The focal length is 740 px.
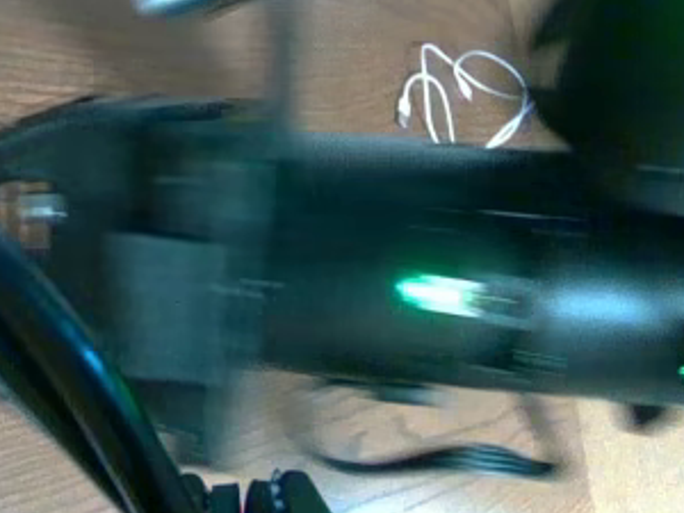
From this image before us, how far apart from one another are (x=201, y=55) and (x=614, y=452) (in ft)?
2.412

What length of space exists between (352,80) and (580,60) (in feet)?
1.826

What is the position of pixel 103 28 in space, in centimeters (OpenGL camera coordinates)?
(-15.0, 14.4, -45.1)

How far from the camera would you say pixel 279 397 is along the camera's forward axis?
0.543 m

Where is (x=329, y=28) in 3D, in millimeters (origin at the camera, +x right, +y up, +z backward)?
(-13, 200, -652)

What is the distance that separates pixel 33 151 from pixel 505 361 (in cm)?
10.0

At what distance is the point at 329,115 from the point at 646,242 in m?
0.504

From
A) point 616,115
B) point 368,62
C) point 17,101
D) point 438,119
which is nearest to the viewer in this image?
point 616,115

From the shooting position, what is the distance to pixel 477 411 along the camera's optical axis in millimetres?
781

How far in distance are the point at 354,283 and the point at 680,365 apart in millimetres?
67

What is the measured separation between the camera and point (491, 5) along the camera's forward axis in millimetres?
935

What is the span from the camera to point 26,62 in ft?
1.323

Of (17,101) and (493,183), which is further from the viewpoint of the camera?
(17,101)

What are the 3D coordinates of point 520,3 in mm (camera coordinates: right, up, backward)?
(224, 323, -977)

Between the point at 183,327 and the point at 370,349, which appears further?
the point at 370,349

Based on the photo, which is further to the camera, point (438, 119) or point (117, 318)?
point (438, 119)

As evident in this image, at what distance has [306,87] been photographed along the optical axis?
61.3cm

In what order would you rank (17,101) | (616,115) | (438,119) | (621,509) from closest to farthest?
(616,115), (17,101), (438,119), (621,509)

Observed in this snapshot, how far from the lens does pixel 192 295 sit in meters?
0.127

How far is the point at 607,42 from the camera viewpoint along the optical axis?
4.74 inches

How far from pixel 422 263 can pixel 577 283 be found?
1.18 inches

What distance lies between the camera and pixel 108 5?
0.456 metres

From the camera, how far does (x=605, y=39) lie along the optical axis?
0.121 m
